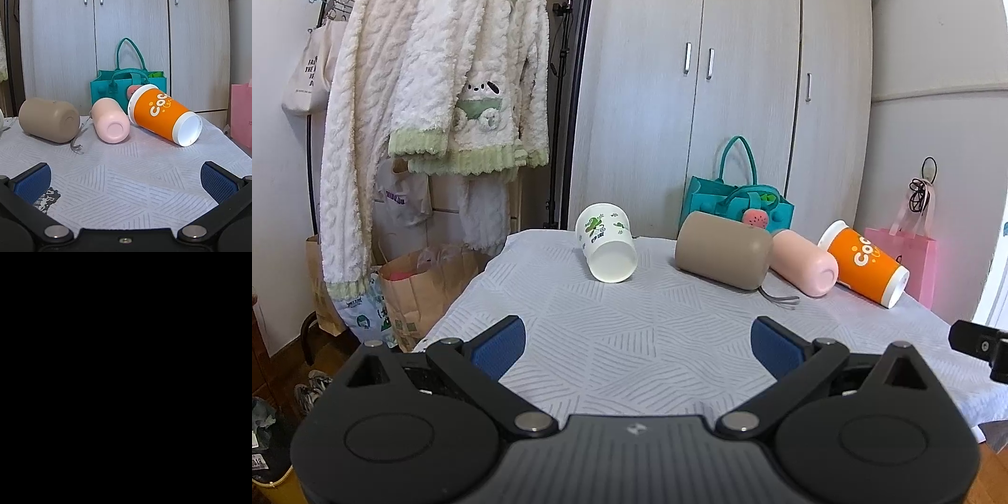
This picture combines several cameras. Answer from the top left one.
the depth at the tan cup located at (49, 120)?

That's 375 mm.

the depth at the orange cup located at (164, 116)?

That's 388 mm.

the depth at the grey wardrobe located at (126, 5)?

That's 982 mm.

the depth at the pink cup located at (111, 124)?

That's 383 mm.

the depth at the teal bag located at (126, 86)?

That's 871 mm.

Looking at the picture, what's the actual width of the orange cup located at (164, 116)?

Somewhere near 68 mm.

